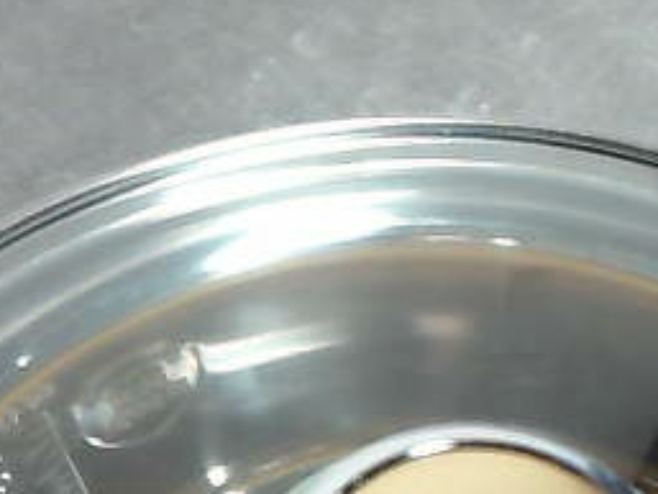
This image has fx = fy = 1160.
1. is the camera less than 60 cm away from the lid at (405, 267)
Yes
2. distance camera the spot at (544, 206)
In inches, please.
8.9
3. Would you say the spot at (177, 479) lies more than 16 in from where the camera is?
No
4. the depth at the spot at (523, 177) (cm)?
22.7
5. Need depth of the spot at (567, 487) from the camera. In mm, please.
123
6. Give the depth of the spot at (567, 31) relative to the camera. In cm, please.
44.2
